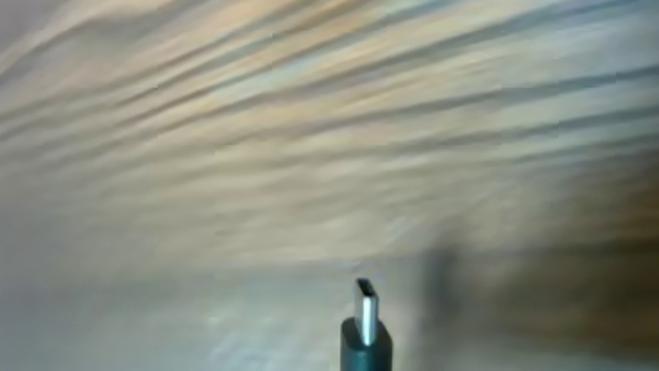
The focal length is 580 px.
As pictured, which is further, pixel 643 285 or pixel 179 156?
pixel 179 156

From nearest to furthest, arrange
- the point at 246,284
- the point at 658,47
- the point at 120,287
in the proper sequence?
the point at 658,47, the point at 246,284, the point at 120,287

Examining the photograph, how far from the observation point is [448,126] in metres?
0.095

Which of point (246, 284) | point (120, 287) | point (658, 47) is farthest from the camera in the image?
point (120, 287)

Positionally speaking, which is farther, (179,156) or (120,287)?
(120,287)

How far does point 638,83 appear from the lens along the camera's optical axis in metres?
0.075

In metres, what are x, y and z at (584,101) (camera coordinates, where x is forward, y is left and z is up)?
(0.080, -0.036, 0.012)

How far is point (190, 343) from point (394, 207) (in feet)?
0.285

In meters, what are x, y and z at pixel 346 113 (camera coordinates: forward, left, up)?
(0.107, -0.003, 0.013)

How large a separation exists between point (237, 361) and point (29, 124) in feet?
0.315

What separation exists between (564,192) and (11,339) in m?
0.247

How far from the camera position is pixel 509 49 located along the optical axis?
85 millimetres

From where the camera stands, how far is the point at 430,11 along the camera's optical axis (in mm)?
92

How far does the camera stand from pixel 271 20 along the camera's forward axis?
4.44 inches

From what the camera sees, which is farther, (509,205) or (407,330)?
(407,330)

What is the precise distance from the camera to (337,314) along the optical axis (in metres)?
0.124

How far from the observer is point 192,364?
16.8 centimetres

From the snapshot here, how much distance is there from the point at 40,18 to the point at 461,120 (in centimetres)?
12.3

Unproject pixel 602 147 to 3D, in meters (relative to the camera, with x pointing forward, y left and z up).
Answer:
(0.080, -0.039, 0.005)

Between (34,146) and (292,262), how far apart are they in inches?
4.05

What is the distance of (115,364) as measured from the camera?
0.199m

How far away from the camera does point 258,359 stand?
0.147m
